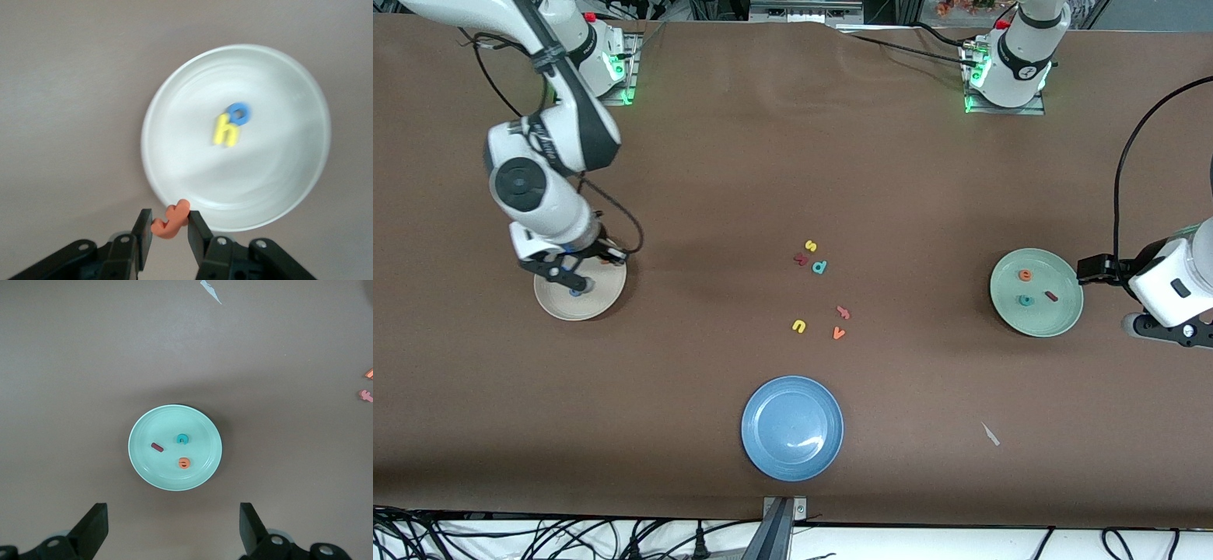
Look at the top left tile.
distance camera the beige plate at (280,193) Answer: Approx. 26.6 cm.
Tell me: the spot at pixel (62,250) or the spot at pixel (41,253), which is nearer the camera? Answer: The spot at pixel (62,250).
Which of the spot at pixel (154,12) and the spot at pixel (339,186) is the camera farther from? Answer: The spot at pixel (339,186).
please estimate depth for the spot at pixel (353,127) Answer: Approx. 26.8 cm.
